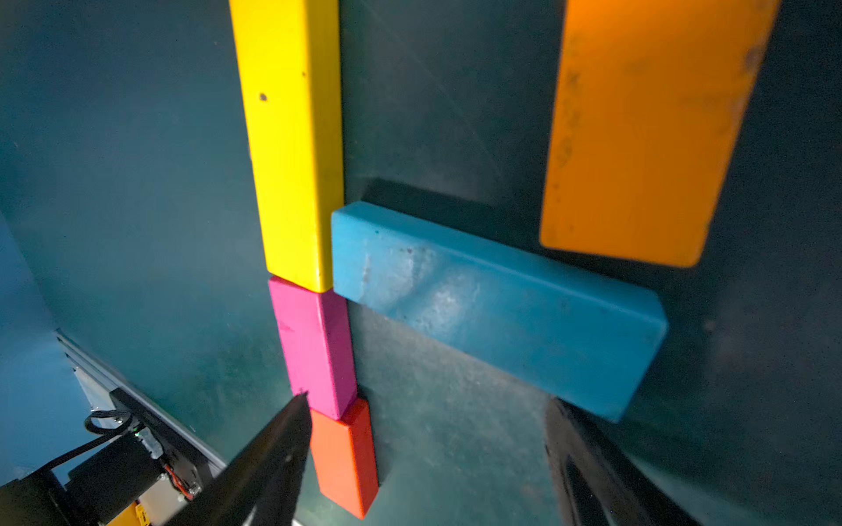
Operator: For this frame, decide whether the end effector is aligned with the teal block at x=497, y=309 to within 20 mm.
Robot: no
Operator: How far left/right must the TCP travel to sit in line with the yellow stem in mm? Roughly is fine. Number only. Count left as positive.
Robot: 41
Operator: What's the move from fingertips to the orange block at x=647, y=126, per gripper axis in mm? Roughly is fine. Number only. Use signs: + is left and up and forward.
Robot: -41, 83, -4
Operator: What's the remaining forward stroke to the yellow stem in mm? Roughly is fine. Number only.
Robot: 35
